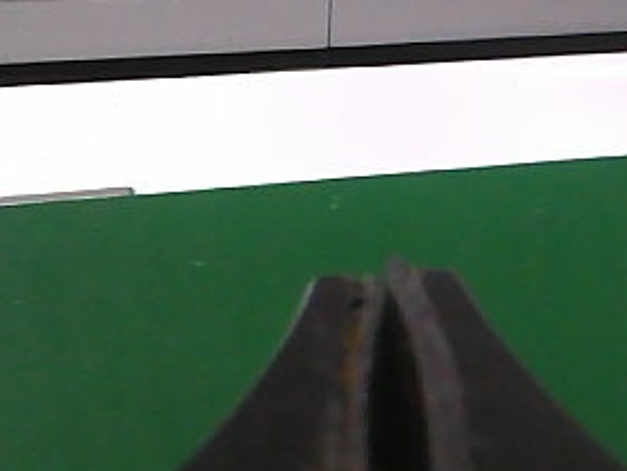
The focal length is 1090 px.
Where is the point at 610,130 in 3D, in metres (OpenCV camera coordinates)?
(0.160, -0.056, 0.581)

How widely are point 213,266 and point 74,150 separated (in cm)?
19.1

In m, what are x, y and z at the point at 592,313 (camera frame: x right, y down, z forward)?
(0.098, 0.027, 0.388)

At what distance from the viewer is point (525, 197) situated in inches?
17.07

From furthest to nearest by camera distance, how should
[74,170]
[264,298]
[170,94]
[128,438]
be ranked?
[170,94], [74,170], [264,298], [128,438]

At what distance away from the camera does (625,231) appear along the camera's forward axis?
419mm

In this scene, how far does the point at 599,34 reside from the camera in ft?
2.095

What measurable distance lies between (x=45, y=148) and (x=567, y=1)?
11.90 inches

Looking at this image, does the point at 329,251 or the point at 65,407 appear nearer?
the point at 65,407

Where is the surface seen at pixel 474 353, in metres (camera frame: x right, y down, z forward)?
(0.014, 0.010, 0.099)

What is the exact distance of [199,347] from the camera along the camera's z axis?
379 millimetres

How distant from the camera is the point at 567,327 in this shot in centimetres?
38.3

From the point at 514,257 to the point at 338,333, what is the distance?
12.29 inches

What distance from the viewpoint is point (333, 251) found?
16.26 inches

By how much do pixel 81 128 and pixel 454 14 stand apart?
8.55 inches

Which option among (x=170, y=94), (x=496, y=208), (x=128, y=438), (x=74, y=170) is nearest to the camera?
(x=128, y=438)

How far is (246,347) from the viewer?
1.244 feet

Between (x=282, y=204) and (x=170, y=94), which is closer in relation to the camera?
(x=282, y=204)

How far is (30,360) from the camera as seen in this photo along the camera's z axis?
1.235ft

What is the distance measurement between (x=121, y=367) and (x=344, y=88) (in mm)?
279

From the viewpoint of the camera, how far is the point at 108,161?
1.841 feet

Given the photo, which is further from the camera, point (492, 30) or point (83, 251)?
point (492, 30)

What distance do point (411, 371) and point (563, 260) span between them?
0.316 metres
